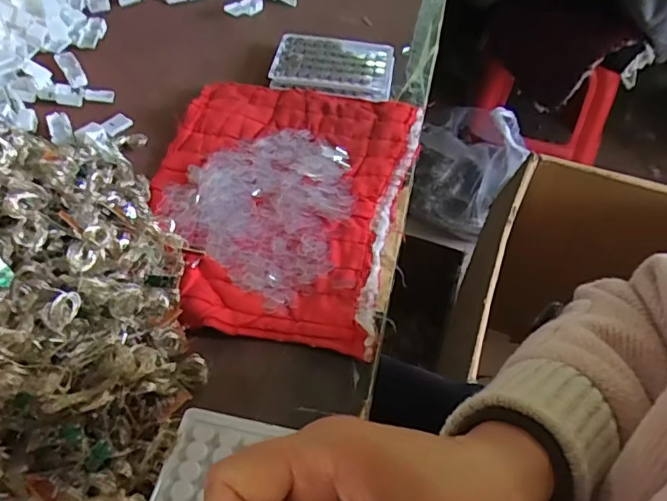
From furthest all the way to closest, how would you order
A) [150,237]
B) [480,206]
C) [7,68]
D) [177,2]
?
[480,206]
[177,2]
[7,68]
[150,237]

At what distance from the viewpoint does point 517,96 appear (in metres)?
1.408

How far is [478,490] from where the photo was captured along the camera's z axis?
188 mm

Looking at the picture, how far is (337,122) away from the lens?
552 mm

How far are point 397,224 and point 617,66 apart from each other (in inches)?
39.49

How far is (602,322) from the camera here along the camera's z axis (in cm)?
30.5

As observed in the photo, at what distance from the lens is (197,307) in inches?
15.57

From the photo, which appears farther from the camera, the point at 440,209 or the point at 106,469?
the point at 440,209

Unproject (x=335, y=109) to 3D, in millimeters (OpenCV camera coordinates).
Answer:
(2, -148, 567)

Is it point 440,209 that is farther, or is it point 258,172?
point 440,209

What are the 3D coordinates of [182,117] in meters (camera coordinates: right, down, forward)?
(-0.148, -0.131, 0.531)

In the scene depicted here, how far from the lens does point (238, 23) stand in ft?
2.255

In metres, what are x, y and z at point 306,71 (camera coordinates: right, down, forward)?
(-0.029, -0.196, 0.595)

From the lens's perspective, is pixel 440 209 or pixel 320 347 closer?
pixel 320 347

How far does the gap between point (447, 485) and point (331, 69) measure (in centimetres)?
50.0

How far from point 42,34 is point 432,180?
1.016 m

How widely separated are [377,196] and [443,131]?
1091mm

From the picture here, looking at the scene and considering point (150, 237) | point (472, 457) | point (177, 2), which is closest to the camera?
point (472, 457)

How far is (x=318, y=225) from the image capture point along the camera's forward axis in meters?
0.459

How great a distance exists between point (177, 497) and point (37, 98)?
451 millimetres

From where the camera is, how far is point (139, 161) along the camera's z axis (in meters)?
0.527

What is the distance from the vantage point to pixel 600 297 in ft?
1.079

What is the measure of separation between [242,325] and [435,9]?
54.6cm
